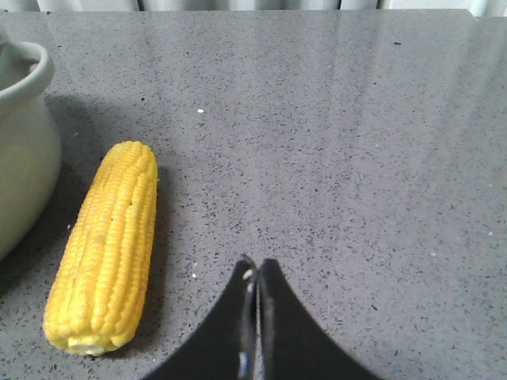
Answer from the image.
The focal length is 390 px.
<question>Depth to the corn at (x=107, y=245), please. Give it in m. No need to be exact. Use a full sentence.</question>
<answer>From where the picture was taken, the corn at (x=107, y=245) is about 0.23 metres away.</answer>
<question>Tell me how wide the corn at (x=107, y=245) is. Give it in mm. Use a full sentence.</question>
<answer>The true width of the corn at (x=107, y=245) is 50 millimetres.</answer>
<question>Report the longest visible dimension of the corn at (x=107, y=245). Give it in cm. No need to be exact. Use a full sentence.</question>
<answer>The true length of the corn at (x=107, y=245), not its pixel size, is 15 centimetres.</answer>
